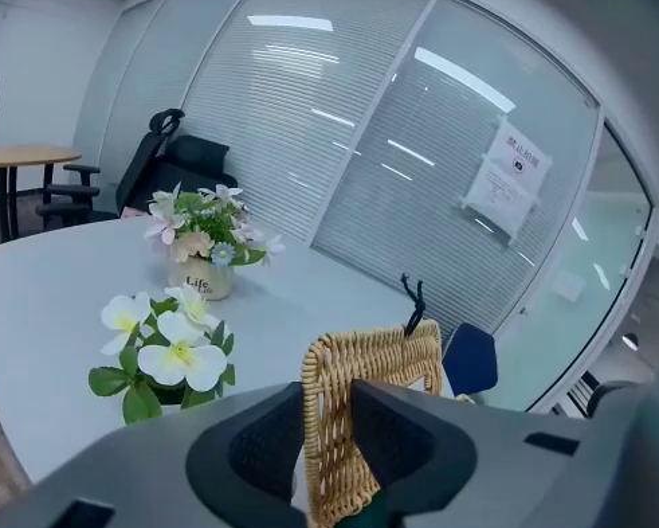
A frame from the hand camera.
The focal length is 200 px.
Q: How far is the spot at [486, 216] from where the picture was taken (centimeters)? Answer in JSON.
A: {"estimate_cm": 77}
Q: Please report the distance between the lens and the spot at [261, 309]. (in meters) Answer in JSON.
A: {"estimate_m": 0.39}
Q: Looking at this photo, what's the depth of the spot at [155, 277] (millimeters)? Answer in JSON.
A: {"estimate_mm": 318}
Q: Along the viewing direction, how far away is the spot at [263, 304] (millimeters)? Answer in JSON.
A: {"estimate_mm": 410}
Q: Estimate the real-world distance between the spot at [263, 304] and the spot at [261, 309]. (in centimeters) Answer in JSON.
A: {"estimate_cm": 2}
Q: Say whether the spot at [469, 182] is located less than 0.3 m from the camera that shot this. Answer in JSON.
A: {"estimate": false}
